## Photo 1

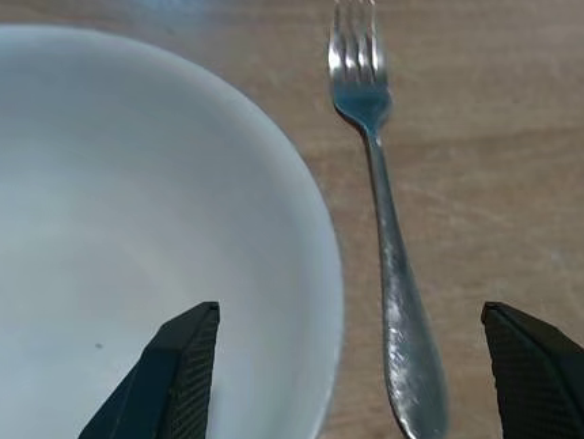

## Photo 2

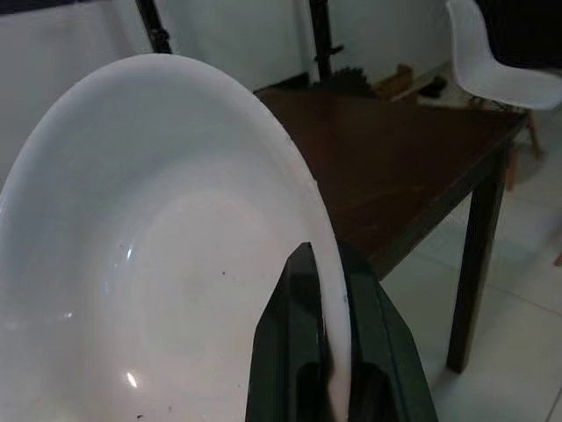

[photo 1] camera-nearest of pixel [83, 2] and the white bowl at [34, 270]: The white bowl at [34, 270].
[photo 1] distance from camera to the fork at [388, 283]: 16.3 cm.
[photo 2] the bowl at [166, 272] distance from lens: 13.8 cm.
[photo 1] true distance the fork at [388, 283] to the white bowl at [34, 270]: 10.1 cm.
